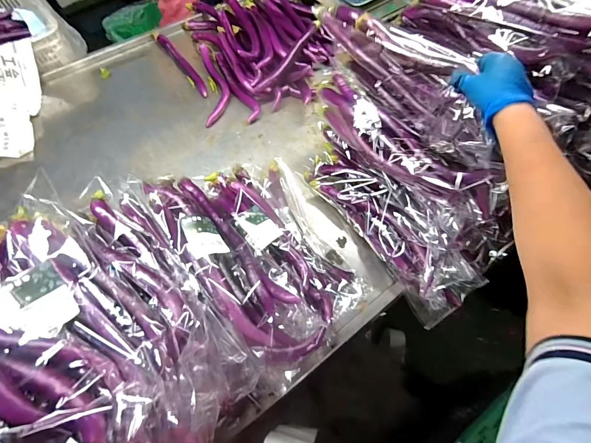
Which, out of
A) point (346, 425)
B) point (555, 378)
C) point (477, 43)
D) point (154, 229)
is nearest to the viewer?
point (555, 378)

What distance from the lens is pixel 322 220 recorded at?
0.713m

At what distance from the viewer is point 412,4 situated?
2.064 ft

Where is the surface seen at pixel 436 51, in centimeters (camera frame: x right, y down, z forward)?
(20.5, -24.9, 47.0)

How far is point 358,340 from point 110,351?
1.143 metres

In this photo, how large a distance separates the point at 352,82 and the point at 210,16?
0.745 m

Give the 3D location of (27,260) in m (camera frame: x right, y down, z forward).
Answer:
(-0.327, 0.047, 0.392)

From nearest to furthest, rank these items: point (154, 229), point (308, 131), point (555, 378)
point (555, 378)
point (154, 229)
point (308, 131)

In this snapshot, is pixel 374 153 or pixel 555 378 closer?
pixel 555 378

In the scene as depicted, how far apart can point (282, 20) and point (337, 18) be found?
44.2 cm

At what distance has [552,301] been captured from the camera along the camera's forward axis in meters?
0.278

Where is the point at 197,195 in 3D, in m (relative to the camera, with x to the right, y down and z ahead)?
(-0.179, -0.047, 0.587)

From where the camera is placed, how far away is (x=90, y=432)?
0.925 ft

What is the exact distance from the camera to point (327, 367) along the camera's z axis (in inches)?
49.34

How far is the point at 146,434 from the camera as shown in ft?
1.041

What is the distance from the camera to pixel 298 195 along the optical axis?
0.715 m

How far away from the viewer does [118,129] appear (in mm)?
850

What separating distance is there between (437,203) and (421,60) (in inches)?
9.03

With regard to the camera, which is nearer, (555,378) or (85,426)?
(555,378)

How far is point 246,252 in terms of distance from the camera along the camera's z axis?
51.1 centimetres

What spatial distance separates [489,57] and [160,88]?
0.826 meters

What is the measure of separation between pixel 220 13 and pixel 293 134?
18.72 inches

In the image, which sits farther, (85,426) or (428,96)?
(428,96)
